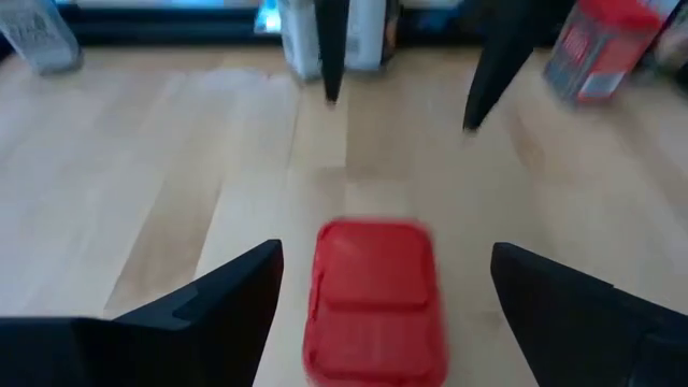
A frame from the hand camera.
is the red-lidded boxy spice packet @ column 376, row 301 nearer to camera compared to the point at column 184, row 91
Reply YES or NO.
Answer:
YES
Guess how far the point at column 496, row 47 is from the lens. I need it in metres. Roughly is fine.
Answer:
The point at column 496, row 47 appears at a camera distance of 0.14 m.
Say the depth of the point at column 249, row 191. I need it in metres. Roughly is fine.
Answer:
From the lens, the point at column 249, row 191 is about 0.26 m away.
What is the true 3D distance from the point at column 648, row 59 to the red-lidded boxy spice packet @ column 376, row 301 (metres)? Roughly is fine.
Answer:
The 3D distance between the point at column 648, row 59 and the red-lidded boxy spice packet @ column 376, row 301 comes to 0.38 m.
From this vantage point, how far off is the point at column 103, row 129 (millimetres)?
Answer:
The distance between the lens and the point at column 103, row 129 is 309 mm.
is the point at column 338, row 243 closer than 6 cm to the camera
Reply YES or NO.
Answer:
NO
